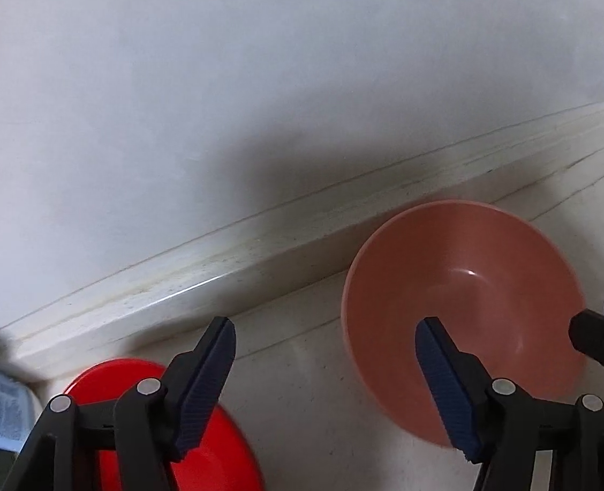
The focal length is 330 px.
The salmon-pink round plastic bowl at <462, 318> sits 17.2 centimeters from the camera.
The photo places the grey-white wall at <275, 60> at a depth of 11.0 centimeters.
The range from the camera to the glossy red shallow round dish at <216, 468> is 14.9 centimeters.
Of the surface at <467, 194> and the surface at <184, 222>, the one with the larger depth is the surface at <467, 194>.
Comparing the surface at <93, 330> and the surface at <184, 60>, the smaller distance from the camera belongs to the surface at <184, 60>.
The depth at the surface at <406, 80> is 13.5 centimeters.
The direct distance between the grey-white wall at <275, 60> and the salmon-pink round plastic bowl at <462, 318> works out to 16.5 centimeters.
Along the camera's viewing axis, the surface at <507, 9> is 11.2 centimeters out.
